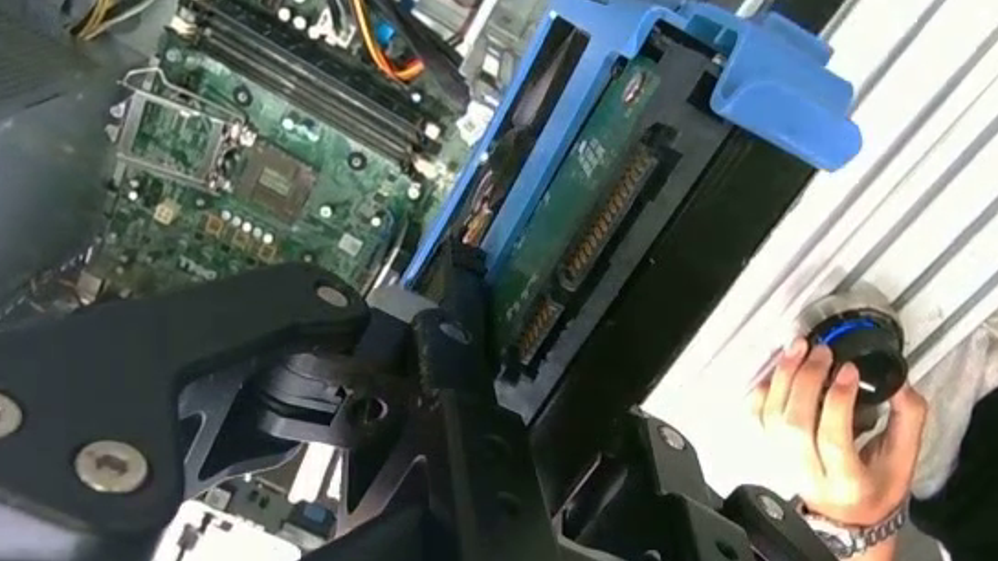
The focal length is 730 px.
Operator: width check, the processor chip at (276, 180) vs 0.8 inches: is it wider
A. No B. Yes
Robot: B
